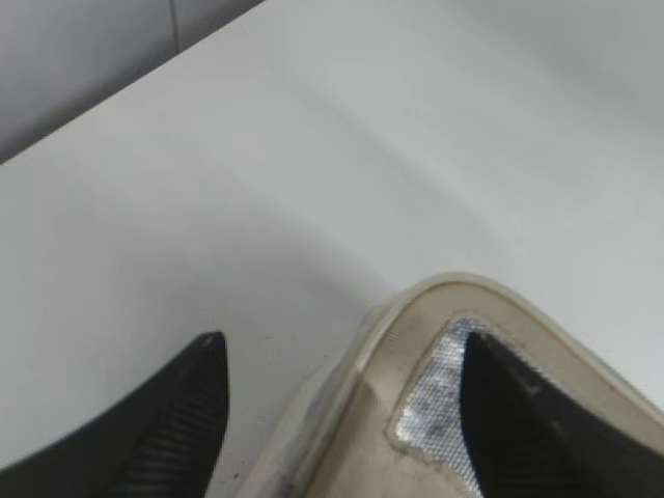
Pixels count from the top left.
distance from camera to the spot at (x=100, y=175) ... 31.2 cm.
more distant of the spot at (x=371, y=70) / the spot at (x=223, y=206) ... The spot at (x=371, y=70).
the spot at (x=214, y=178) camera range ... 32.4 cm.
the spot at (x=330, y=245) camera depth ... 31.9 cm.
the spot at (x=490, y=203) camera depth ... 35.4 cm.
